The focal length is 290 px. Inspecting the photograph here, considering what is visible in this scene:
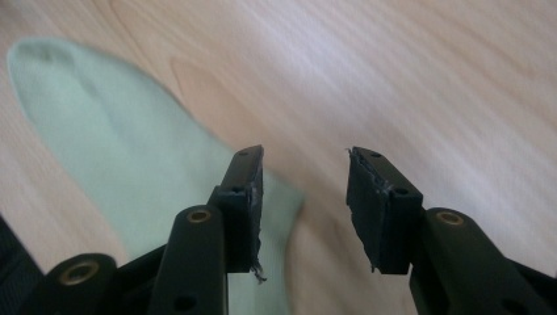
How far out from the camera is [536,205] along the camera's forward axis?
0.14 m

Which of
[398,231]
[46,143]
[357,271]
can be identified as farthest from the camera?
[46,143]

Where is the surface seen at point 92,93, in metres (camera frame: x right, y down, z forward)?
(-0.105, -0.037, 0.161)

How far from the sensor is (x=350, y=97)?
0.15m

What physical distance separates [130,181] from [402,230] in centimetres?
13.5

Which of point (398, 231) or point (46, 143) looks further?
point (46, 143)

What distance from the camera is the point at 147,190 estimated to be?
0.15 metres

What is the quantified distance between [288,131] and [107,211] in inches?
4.15

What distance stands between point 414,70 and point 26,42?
226 millimetres

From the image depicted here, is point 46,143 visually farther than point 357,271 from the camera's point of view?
Yes

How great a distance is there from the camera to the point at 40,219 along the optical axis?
0.15 m

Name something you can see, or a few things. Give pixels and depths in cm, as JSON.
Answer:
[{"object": "sock", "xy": [112, 151], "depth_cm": 15.5}]

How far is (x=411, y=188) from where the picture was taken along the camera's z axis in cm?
7.6

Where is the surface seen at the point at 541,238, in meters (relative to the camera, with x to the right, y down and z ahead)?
(0.126, 0.038, 0.135)

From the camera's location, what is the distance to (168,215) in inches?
5.82

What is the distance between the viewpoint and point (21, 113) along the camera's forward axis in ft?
0.53

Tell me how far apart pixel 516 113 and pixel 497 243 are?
6.7cm

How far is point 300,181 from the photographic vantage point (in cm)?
14.7
